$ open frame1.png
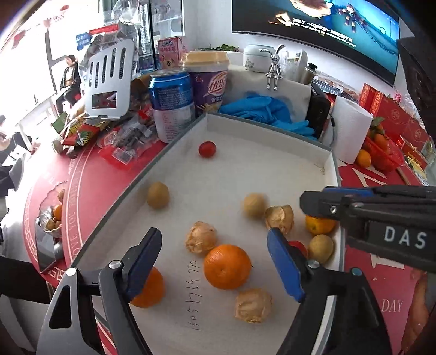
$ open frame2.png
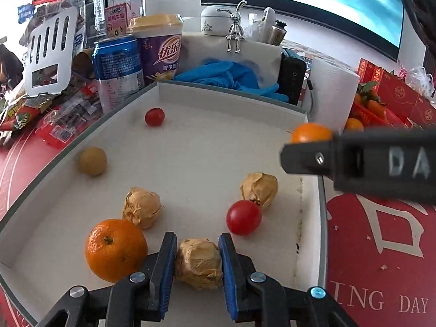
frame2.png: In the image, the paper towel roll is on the right.
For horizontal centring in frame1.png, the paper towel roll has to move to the left.
